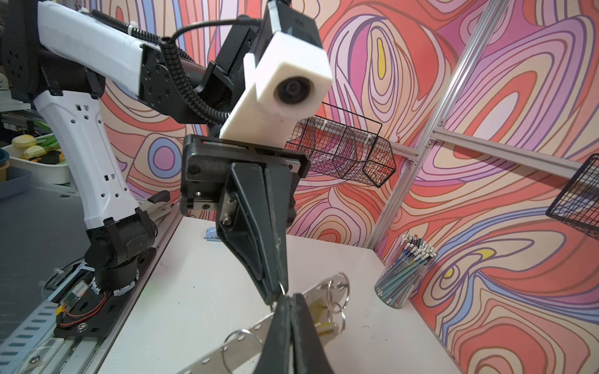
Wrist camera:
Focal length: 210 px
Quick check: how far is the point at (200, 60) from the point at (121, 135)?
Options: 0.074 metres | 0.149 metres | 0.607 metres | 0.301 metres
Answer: 0.301 metres
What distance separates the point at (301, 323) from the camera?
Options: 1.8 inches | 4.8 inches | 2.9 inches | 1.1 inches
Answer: 2.9 inches
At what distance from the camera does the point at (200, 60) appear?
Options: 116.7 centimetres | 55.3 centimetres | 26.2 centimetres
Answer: 55.3 centimetres
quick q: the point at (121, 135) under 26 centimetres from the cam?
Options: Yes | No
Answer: No
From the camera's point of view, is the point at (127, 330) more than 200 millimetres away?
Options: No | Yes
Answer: Yes
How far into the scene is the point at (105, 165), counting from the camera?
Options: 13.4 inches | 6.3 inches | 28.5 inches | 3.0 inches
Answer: 13.4 inches
